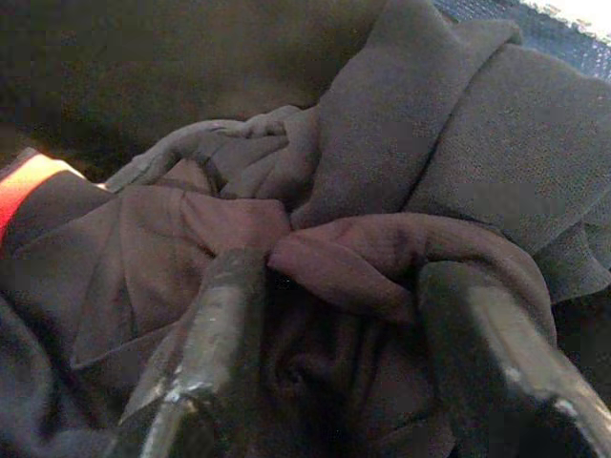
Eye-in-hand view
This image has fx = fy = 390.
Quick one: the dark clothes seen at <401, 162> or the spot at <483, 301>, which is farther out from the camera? the dark clothes seen at <401, 162>
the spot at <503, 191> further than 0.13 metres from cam no
